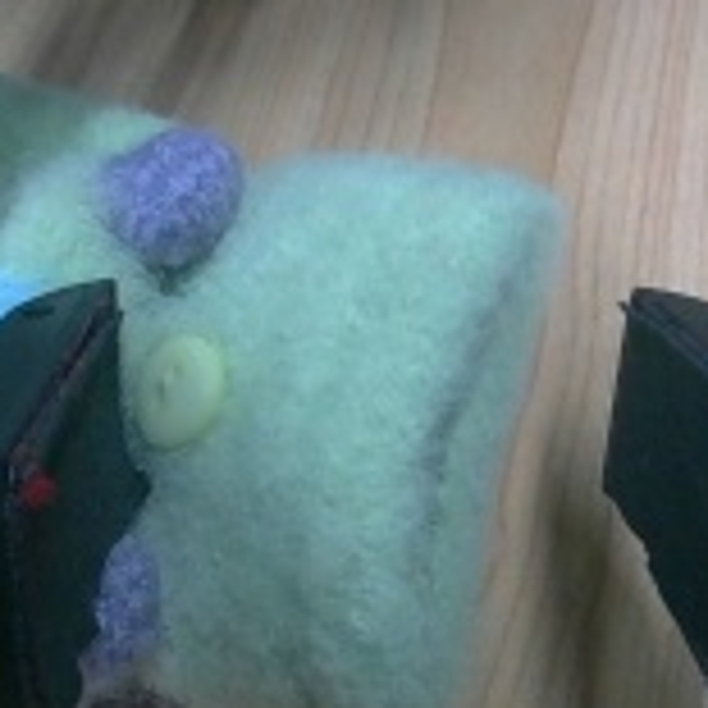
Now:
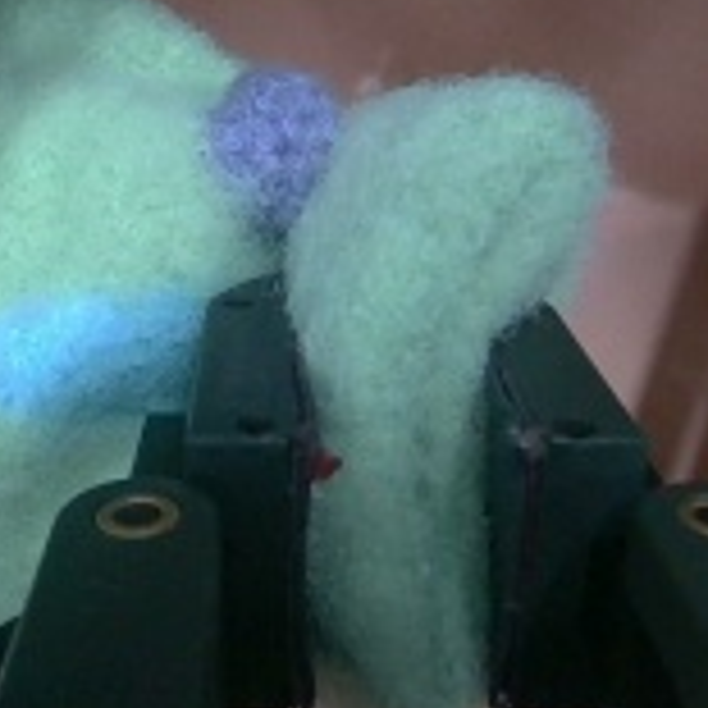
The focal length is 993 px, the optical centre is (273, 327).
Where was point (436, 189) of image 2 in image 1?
moved
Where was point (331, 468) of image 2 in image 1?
moved
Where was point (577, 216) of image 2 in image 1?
moved
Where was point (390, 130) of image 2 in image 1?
moved
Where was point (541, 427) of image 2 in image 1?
on the gripper
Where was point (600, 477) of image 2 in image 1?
on the gripper
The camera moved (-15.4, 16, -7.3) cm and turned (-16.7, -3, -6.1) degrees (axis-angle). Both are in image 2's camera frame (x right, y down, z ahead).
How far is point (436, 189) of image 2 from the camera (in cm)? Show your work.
Same point in image 1: it moved, so can't triangulate
Depth by eye ≈ 9.0 cm
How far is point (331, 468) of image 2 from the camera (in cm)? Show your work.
Same point in image 1: it moved, so can't triangulate
Depth by eye ≈ 8.5 cm
